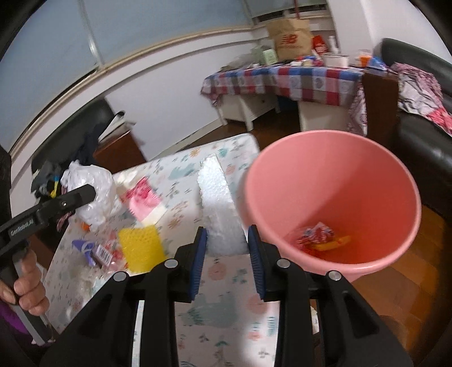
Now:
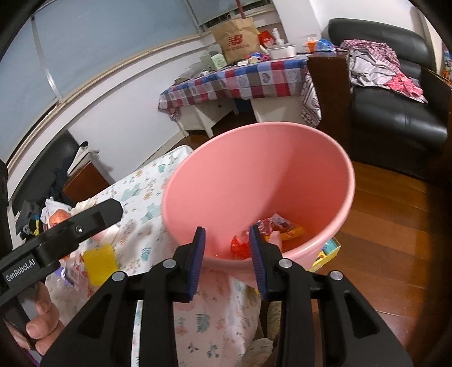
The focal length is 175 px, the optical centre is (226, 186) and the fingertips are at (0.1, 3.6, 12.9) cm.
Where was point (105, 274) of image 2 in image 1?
[145, 257]
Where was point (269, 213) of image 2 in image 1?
[316, 219]
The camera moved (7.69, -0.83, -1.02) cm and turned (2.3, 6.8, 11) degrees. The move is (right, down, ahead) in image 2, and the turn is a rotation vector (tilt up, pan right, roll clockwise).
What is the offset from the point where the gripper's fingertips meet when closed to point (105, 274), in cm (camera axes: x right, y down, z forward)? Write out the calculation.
In image 1: (145, 257)
Lens distortion: too large to triangulate
Estimated depth ≈ 18.6 cm
Right of the camera ≈ -18.0 cm
Down from the camera ≈ 13.0 cm
From the fingertips = (right, down, depth) - fingertips = (-18.0, 13.0, 18.6) - (0.1, 3.6, 12.9) = (-18.1, 9.4, 5.7) cm
Between the fingers? no
